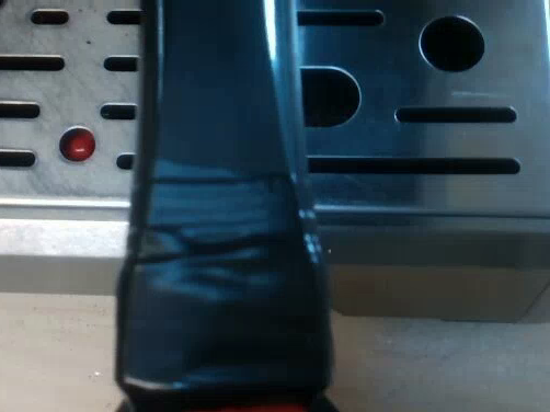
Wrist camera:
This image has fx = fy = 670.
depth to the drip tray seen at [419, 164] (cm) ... 19.9
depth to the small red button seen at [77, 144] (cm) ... 20.5
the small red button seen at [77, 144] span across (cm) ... 1.0
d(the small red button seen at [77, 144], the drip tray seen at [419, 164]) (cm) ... 10.3
